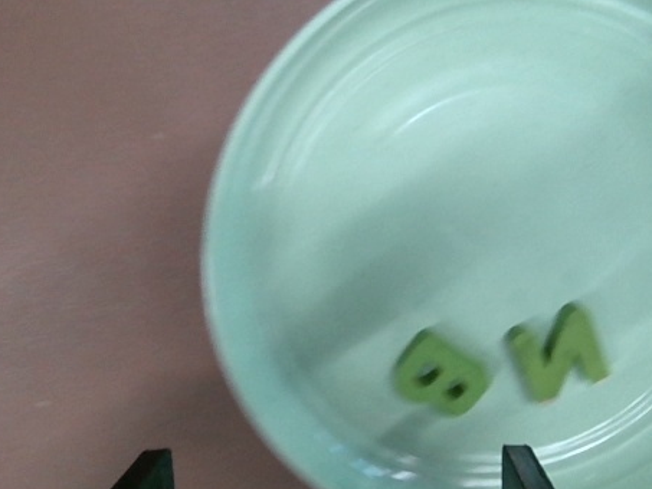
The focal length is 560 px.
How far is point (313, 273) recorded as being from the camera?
0.192 m

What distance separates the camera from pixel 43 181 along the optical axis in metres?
0.195

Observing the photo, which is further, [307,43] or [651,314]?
[651,314]

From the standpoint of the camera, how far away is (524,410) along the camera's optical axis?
0.201 metres

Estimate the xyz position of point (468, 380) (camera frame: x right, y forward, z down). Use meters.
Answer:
(0.051, 0.196, 0.049)

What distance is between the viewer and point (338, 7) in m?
0.152

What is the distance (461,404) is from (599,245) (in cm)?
7.5

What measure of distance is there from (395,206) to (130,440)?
0.134 metres

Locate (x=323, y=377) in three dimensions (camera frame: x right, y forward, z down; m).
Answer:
(-0.001, 0.198, 0.047)

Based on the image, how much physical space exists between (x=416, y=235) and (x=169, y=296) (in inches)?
3.54

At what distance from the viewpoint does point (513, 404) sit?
20.0cm

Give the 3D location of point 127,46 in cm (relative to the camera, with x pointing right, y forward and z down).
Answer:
(-6.3, 18.4, -6.3)

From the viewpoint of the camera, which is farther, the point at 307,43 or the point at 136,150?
the point at 136,150

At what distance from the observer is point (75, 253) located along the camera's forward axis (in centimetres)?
20.0

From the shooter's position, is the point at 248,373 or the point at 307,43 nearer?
the point at 307,43

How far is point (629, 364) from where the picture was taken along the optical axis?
194 millimetres

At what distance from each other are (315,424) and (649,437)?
12.2cm

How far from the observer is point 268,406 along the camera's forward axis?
0.185 m

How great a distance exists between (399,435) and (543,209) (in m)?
0.097

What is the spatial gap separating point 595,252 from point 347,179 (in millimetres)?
90

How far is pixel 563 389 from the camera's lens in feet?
0.649
